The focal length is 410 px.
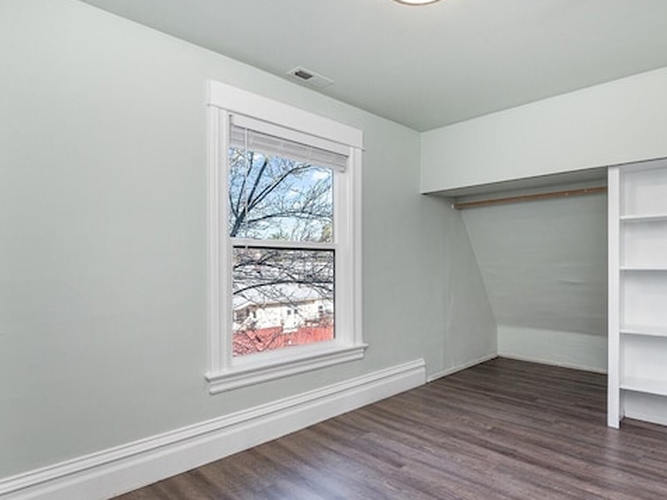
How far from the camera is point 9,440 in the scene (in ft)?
6.20

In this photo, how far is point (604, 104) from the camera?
2801 millimetres

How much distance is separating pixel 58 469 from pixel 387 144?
313 centimetres

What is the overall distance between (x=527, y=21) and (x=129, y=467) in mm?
3130

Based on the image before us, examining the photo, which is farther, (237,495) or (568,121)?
(568,121)

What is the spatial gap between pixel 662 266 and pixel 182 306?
10.6 feet

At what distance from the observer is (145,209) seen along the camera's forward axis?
2.30 m

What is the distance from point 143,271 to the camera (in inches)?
90.0

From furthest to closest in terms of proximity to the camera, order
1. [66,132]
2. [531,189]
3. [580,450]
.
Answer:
[531,189], [580,450], [66,132]

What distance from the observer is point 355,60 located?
262 centimetres

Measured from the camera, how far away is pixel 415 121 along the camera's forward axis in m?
3.66

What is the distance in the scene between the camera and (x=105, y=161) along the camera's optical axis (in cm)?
219

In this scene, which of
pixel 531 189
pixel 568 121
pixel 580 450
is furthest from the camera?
pixel 531 189

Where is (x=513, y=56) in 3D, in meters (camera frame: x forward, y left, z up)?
(2.49, -1.11, 1.19)

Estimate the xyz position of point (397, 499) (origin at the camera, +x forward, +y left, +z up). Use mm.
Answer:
(2010, -324, -1251)

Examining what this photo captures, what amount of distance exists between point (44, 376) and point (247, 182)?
1527mm

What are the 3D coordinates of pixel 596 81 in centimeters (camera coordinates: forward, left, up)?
(278, -184, 117)

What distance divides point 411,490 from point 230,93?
2.51 m

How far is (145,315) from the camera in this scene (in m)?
2.28

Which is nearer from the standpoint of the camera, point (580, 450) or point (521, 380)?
point (580, 450)

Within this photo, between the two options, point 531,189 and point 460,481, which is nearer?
point 460,481

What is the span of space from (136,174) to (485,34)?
206cm

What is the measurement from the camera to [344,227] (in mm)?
3314
